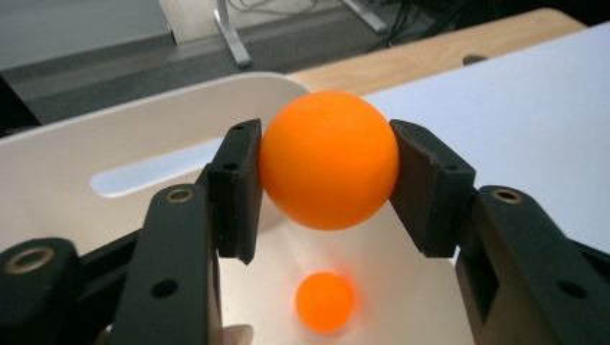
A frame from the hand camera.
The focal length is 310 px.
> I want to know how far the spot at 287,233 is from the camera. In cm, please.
Depth: 26.7 centimetres.
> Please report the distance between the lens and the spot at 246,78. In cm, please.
Its depth is about 17.3 centimetres.
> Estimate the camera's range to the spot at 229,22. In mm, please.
Roughly 1681 millimetres from the viewpoint.
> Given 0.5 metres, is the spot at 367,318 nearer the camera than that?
Yes
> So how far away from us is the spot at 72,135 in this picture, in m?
Around 0.154 metres.
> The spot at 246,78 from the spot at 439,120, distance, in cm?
Around 26.7 centimetres, point to point.
